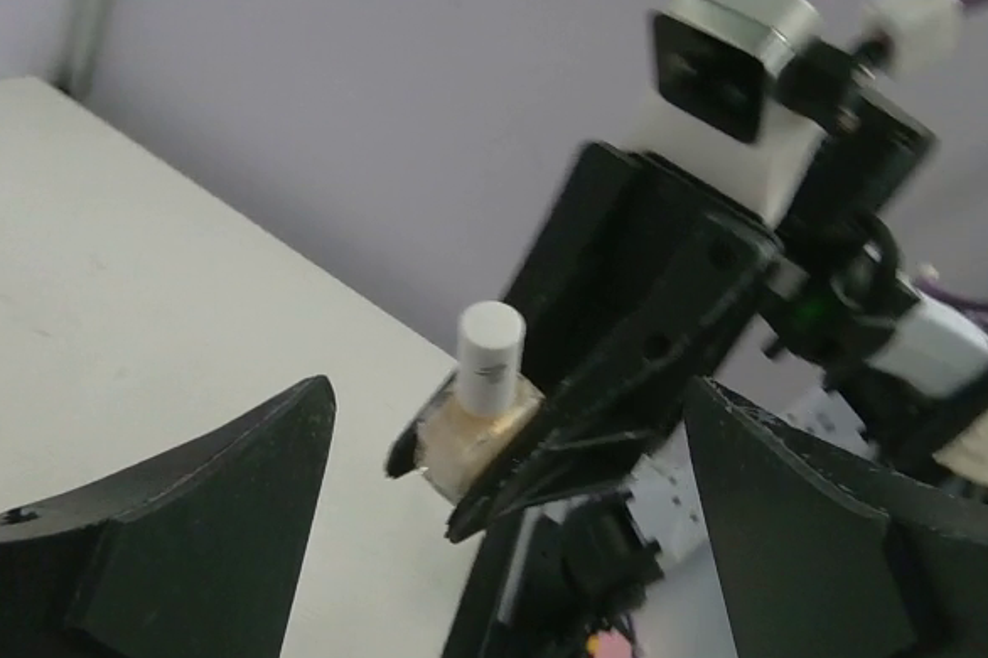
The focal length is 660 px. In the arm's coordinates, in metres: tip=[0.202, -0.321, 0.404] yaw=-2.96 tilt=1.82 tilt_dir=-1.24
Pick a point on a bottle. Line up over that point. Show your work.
Bottle: at (477, 407)
Spot straight below the gripper: below the picture
Gap right in the picture ≈ 0.004 m
Gap up in the picture ≈ 0.017 m
Picture right, in the arm's axes = (cos(yaw), sin(yaw)) = (cos(-2.96), sin(-2.96)) = (-0.984, -0.181)
Picture up, in the arm's axes = (-sin(yaw), cos(yaw)) = (0.181, -0.984)
Move = gap right * picture right + gap up * picture up = 0.004 * (-0.984, -0.181) + 0.017 * (0.181, -0.984) = (-0.001, -0.017) m
Goal = tip + move = (0.202, -0.321) + (-0.001, -0.017) = (0.201, -0.338) m
Length of the move = sqrt((-0.001)^2 + (-0.017)^2) = 0.017 m
Lined up already (within 0.02 m)? 0.017 < 0.02, so yes
